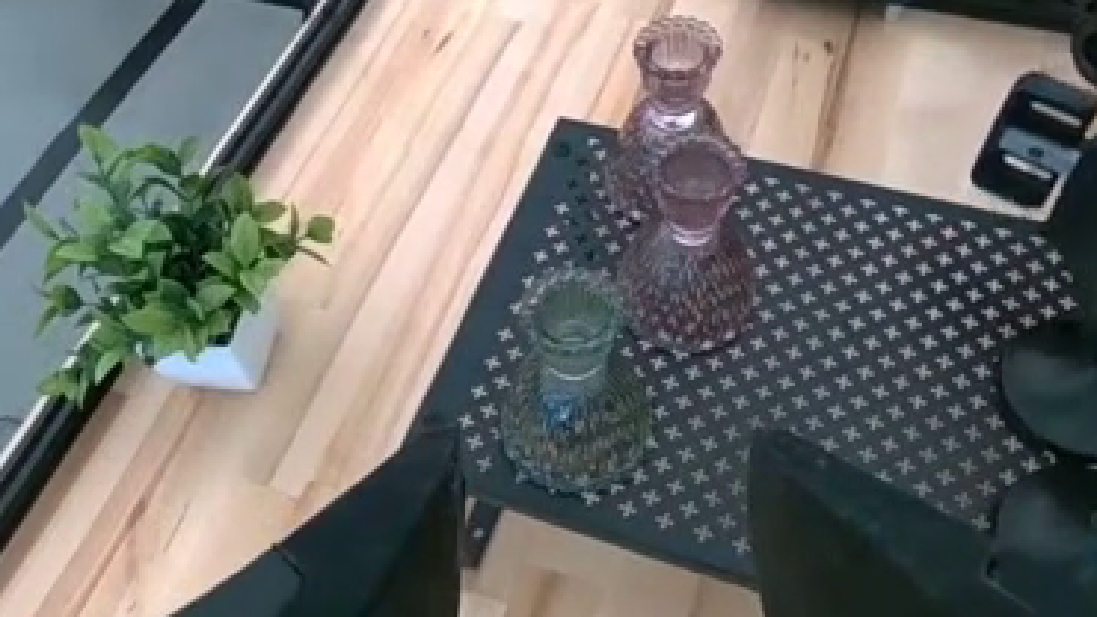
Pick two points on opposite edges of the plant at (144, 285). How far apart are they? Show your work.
Physical size ≈ 14.6 cm
Edge pixels: (78, 404), (209, 172)
Size in pixels = sqrt((209 - 78)^2 + (404 - 172)^2) = 266 px
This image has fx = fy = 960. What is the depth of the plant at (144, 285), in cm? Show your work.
Depth = focal length * physical size / size in pixels = 960 * 14.6 / 266 = 52.7 cm
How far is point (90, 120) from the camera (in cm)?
198.1
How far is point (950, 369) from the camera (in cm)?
42.6
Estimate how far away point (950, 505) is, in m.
0.392
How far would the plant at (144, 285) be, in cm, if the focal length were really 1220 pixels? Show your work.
Depth = focal length * physical size / size in pixels = 1220 * 14.6 / 266 = 67.0 cm
